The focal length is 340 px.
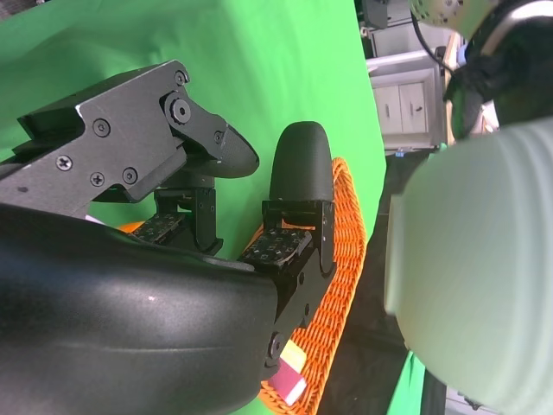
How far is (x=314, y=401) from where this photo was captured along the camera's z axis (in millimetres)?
387

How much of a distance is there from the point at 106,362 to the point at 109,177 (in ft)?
0.170

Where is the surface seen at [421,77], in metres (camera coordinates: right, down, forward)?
(0.808, -0.744, 1.920)

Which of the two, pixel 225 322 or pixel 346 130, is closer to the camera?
pixel 225 322

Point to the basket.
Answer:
(333, 285)

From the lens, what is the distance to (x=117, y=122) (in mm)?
96

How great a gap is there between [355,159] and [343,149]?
68 mm

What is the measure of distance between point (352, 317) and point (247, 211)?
2.267ft

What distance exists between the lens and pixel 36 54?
0.728 ft

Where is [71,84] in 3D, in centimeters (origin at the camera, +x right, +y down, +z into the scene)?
(-15.0, -8.8, 23.8)

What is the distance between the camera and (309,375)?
408mm

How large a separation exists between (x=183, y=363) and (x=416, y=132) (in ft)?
7.618

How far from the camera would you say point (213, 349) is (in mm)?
86

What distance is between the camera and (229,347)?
9.1 centimetres

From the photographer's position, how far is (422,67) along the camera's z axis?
6.146ft

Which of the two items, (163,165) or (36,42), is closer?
(163,165)

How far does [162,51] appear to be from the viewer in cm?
30.0

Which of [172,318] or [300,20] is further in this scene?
[300,20]

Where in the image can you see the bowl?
(485,259)
